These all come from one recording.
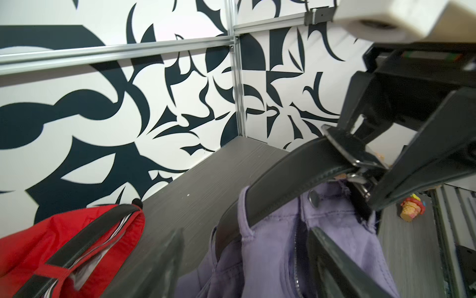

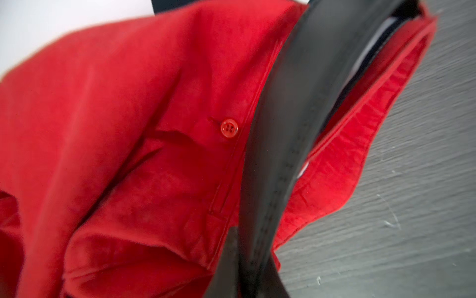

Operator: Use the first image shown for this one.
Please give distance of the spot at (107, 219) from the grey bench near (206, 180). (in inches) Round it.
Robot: ~12 in
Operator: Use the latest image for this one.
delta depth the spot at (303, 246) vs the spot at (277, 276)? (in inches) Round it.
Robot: ~4 in
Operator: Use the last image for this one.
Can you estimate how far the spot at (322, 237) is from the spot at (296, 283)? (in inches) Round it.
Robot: ~2 in
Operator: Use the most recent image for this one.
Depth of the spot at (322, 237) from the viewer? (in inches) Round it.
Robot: ~6 in
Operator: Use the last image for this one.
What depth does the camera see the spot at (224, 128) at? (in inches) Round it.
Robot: ~5 in
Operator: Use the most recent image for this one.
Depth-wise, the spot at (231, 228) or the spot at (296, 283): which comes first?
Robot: the spot at (231, 228)
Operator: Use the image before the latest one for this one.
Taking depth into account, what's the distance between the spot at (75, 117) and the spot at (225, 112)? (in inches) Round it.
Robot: ~21 in
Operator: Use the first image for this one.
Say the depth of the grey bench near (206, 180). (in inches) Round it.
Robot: ~24 in
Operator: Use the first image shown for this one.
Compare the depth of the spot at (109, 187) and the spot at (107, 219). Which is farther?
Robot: the spot at (109, 187)
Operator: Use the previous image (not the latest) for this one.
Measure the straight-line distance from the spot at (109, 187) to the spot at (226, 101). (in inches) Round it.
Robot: ~21 in
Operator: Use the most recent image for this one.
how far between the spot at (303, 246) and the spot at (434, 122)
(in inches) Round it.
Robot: ~6 in
